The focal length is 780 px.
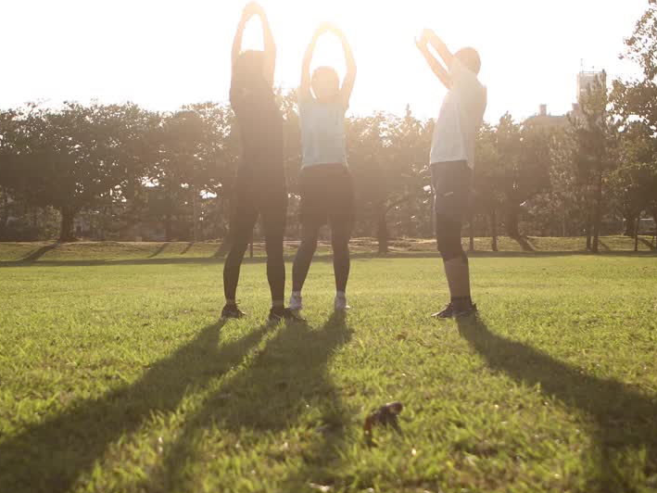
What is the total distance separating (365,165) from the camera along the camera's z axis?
53304 millimetres

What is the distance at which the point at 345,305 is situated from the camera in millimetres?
7633

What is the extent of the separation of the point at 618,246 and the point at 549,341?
65.3 meters

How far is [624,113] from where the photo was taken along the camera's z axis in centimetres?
2938

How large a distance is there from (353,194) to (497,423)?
14.6 feet

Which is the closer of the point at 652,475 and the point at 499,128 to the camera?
the point at 652,475

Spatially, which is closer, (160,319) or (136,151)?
(160,319)

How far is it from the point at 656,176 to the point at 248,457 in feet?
177

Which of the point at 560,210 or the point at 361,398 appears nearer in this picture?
the point at 361,398

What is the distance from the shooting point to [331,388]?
3.82 metres

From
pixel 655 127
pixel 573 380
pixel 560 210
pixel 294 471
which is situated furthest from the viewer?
pixel 560 210

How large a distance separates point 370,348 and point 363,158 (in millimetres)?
48748

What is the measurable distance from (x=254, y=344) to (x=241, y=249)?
1564 millimetres

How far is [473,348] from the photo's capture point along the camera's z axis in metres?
5.13

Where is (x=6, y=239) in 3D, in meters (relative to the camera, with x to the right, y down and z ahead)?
(-31.04, -0.71, 72.31)

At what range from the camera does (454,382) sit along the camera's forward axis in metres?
4.03

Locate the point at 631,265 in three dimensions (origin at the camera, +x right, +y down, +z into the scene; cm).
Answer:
(945, 61, 2616)

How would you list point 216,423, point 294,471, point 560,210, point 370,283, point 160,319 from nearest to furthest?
point 294,471 → point 216,423 → point 160,319 → point 370,283 → point 560,210

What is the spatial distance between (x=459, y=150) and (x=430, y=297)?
328 cm

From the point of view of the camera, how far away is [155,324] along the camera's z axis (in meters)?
6.46

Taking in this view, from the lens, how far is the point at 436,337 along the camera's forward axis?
5.64 m

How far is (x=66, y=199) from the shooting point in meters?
56.0

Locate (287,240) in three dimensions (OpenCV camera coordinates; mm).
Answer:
(-4036, -592, 76295)
